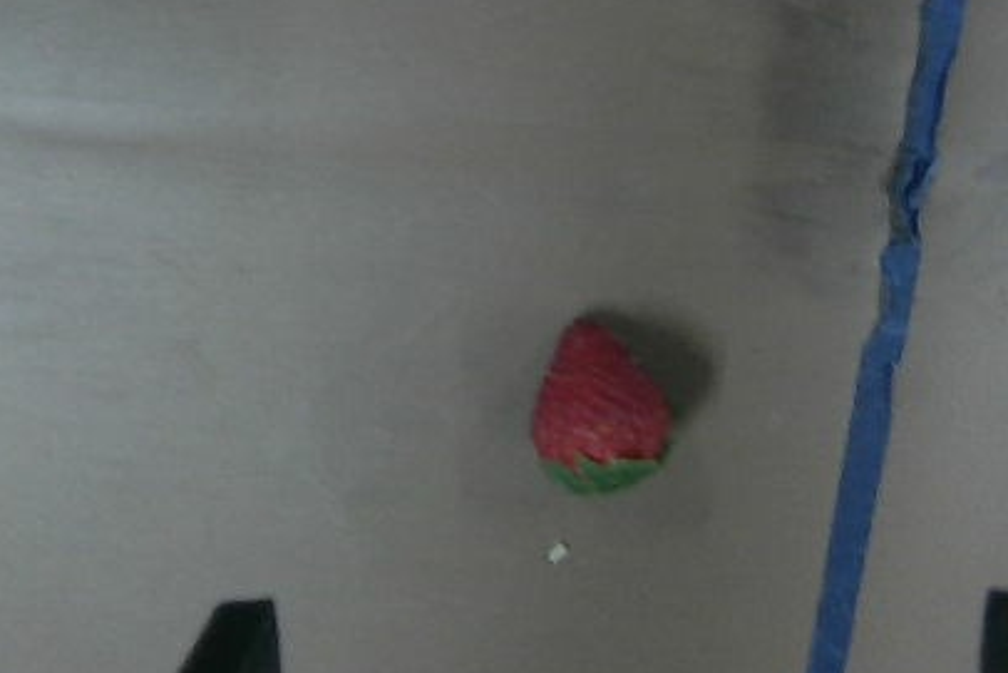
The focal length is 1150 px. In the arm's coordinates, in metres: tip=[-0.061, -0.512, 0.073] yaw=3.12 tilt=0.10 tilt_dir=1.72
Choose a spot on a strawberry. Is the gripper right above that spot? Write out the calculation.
Strawberry: pixel (602, 418)
Spot straight below the gripper: (596, 432)
Gap right in the image: about 0.001 m
Gap up in the image: about 0.003 m
Image right, in the arm's axes = (cos(yaw), sin(yaw)) = (cos(3.12), sin(3.12)) = (-1.000, 0.022)
Image up, in the arm's axes = (-sin(yaw), cos(yaw)) = (-0.022, -1.000)
Move = gap right * image right + gap up * image up = 0.001 * (-1.000, 0.022) + 0.003 * (-0.022, -1.000) = (-0.001, -0.003) m
Goal = tip + move = (-0.061, -0.512) + (-0.001, -0.003) = (-0.062, -0.515) m
Length of the move = sqrt((-0.001)^2 + (-0.003)^2) = 0.003 m
Lined up (within 0.02 m)? 0.003 < 0.02, so yes
